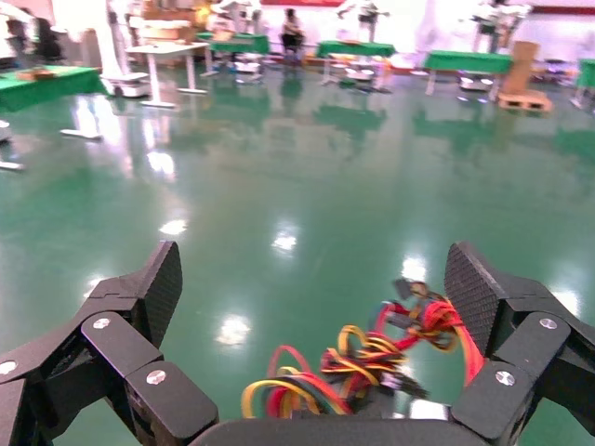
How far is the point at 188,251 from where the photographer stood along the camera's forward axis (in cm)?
212.0

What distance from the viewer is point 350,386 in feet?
1.122

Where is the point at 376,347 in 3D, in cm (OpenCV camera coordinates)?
(7.0, 11.3, 36.5)

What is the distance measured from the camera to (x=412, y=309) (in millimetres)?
388

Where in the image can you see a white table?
[166, 47]

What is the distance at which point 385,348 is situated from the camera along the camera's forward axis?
0.362m

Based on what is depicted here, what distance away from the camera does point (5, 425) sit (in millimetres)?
71

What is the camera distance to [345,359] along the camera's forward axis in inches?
14.00

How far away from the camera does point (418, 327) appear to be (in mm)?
377

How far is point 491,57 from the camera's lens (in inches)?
176.22

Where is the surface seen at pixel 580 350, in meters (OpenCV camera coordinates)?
(0.066, 0.030, 0.096)
